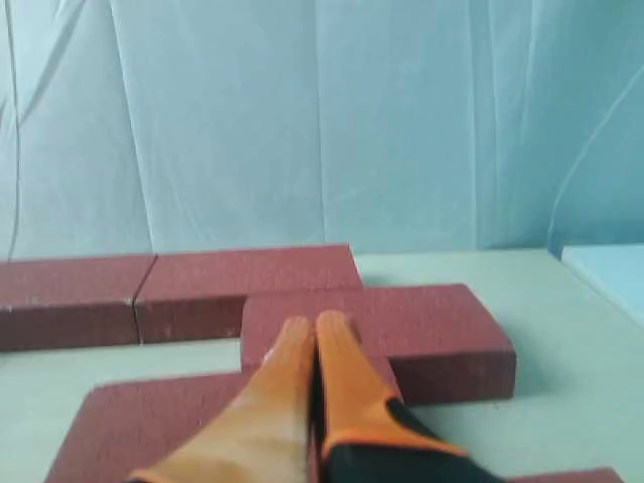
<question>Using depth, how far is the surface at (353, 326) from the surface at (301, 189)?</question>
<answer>30 cm</answer>
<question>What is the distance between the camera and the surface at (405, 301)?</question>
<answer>50 cm</answer>
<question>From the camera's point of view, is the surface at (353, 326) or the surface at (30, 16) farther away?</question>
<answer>The surface at (30, 16)</answer>
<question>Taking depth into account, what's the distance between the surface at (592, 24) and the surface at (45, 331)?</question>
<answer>75 cm</answer>
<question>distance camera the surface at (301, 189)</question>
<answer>72 cm</answer>
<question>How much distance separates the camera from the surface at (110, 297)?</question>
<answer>52 cm</answer>
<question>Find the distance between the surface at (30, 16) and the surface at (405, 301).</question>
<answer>57 cm</answer>
